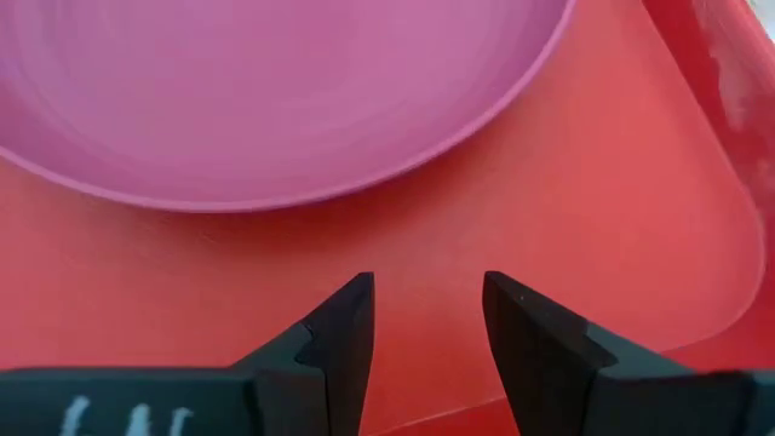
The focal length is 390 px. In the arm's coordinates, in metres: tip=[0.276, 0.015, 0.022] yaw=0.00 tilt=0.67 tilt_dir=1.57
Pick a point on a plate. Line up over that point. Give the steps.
Plate: at (189, 104)
Where the gripper would land: (418, 300)
Offset right in the image: about -0.091 m
Offset up in the image: about 0.075 m
Image right, in the arm's axes = (cos(yaw), sin(yaw)) = (cos(0.00), sin(0.00)) = (1.000, 0.000)
Image up, in the arm's axes = (-sin(yaw), cos(yaw)) = (0.000, 1.000)
Move = offset right * image right + offset up * image up = -0.091 * (1.000, 0.000) + 0.075 * (0.000, 1.000) = (-0.091, 0.075) m
Goal = tip + move = (0.276, 0.015) + (-0.091, 0.075) = (0.185, 0.090) m
Distance to move = sqrt((-0.091)^2 + 0.075^2) = 0.118 m
Lined up already (within 0.02 m)? 0.118 >= 0.02, so no
